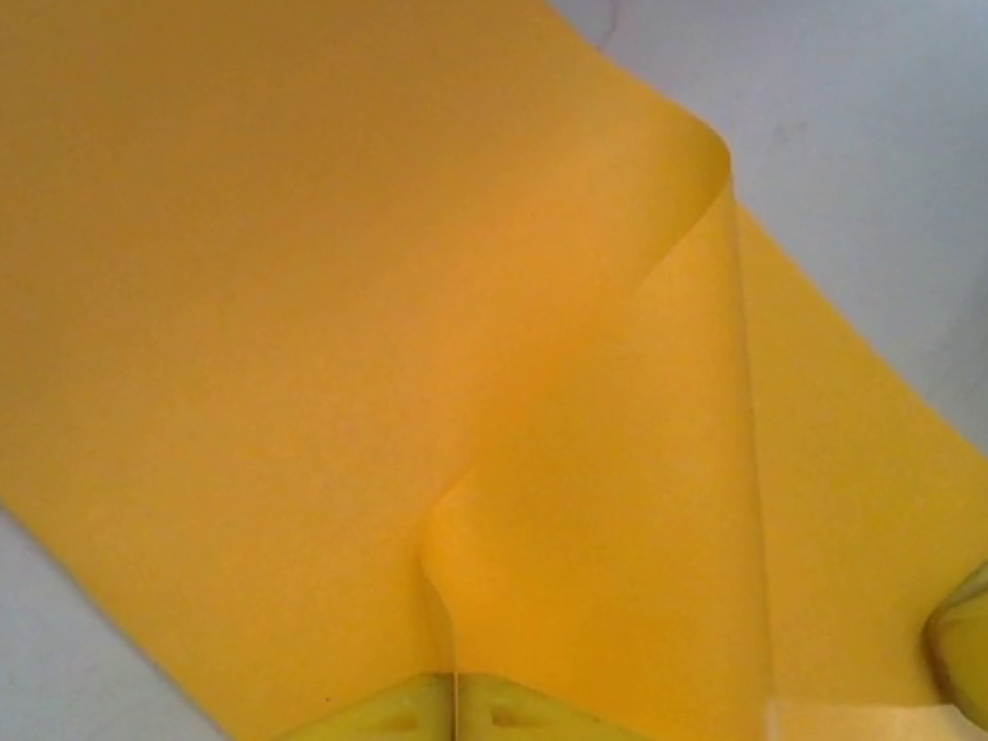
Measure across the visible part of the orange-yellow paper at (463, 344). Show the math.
Real size: about 10.2 cm
Endpoints: (153, 655), (691, 117)
Size in the image = sqrt((691 - 153)^2 + (655 - 117)^2) = 761 px
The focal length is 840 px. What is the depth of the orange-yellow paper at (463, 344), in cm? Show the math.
Distance from the camera = focal length * real size / size in the image = 840 * 10.2 / 761 = 11.3 cm
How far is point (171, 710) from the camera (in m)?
0.092
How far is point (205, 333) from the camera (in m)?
0.100
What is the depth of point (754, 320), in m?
0.119
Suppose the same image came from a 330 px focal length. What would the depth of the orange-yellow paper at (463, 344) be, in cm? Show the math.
Distance from the camera = focal length * real size / size in the image = 330 * 10.2 / 761 = 4.4 cm
